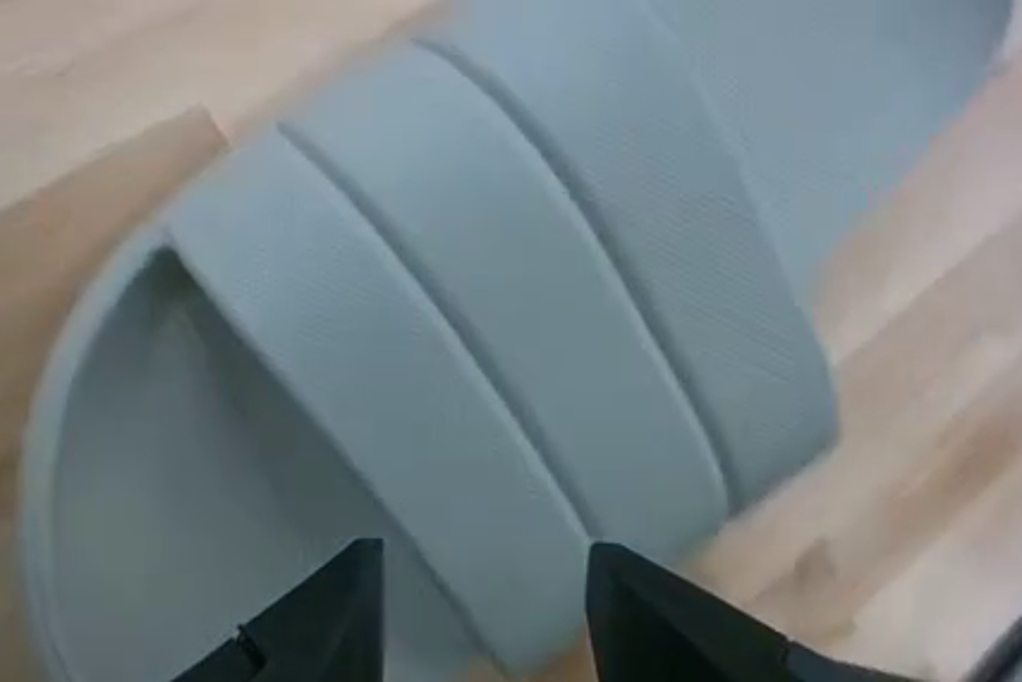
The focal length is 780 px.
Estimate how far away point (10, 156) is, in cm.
13.1
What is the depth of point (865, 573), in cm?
25.4
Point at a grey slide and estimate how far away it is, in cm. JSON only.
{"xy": [446, 338], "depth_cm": 11.0}
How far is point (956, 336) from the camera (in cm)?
25.4
